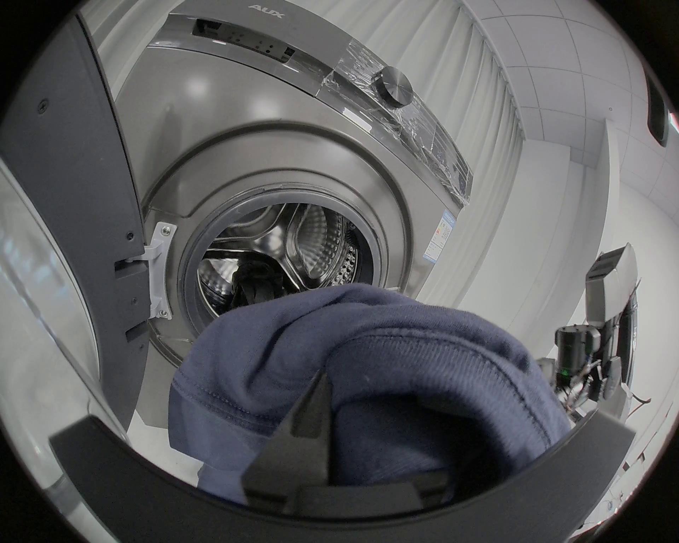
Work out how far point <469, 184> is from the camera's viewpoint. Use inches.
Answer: About 13.2 inches
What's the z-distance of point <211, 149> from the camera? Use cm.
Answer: About 14.3 centimetres
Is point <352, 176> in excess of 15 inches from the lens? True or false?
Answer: False
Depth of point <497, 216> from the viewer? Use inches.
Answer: About 70.5 inches
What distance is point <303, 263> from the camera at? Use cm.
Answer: About 58.5 centimetres
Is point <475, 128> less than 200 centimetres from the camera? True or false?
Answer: True
